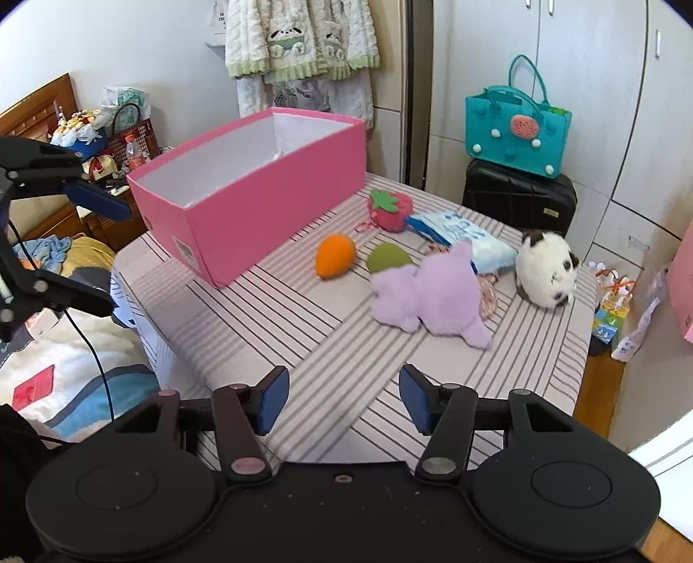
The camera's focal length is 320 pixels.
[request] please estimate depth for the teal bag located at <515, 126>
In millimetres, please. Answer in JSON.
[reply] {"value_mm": 661}
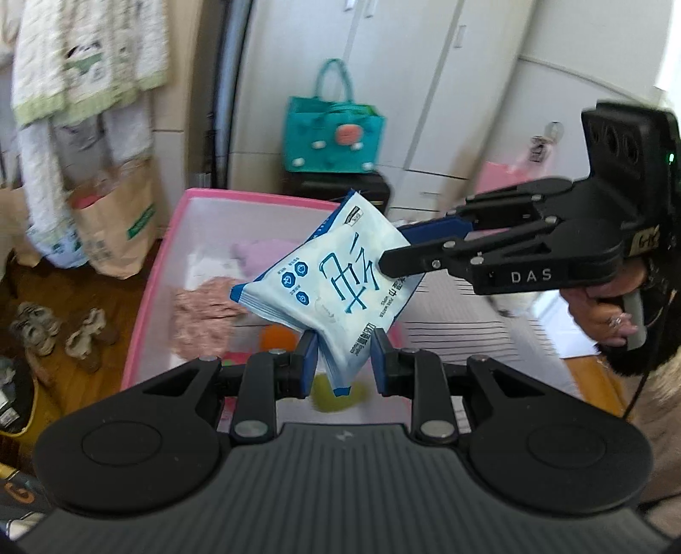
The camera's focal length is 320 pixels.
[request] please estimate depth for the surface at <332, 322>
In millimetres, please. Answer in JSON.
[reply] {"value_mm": 155}
